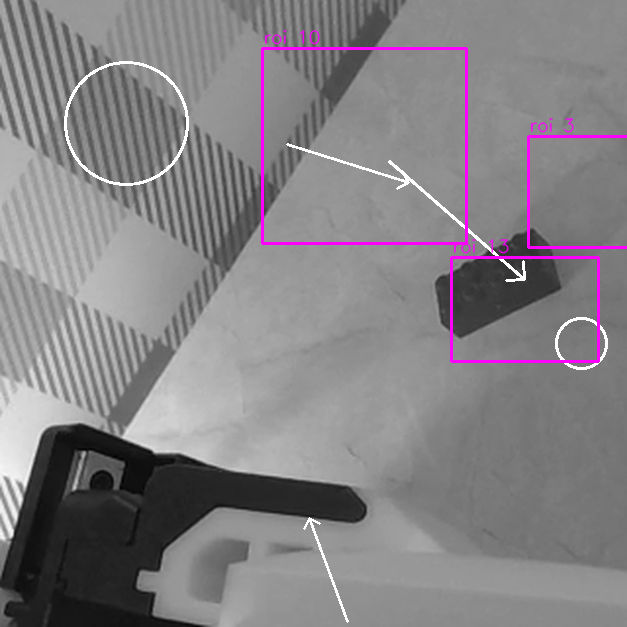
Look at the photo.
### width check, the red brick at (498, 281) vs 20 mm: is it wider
Yes

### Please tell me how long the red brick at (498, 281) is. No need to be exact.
67 mm end to end.

